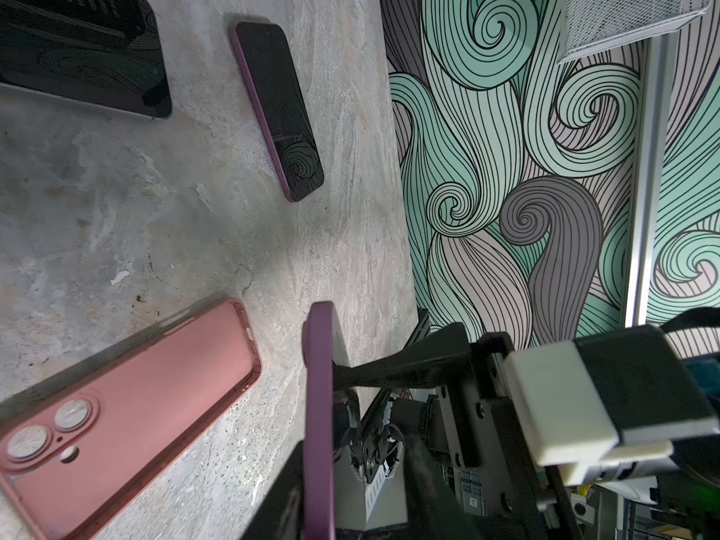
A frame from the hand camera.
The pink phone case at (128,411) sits eighteen centimetres from the camera.
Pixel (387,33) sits sixty-three centimetres from the camera.
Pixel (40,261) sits fifteen centimetres from the camera.
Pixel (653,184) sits fifty centimetres from the camera.
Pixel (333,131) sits forty centimetres from the camera.
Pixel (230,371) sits twenty-four centimetres from the camera.
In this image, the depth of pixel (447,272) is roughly seventy-three centimetres.
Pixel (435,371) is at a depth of eighteen centimetres.
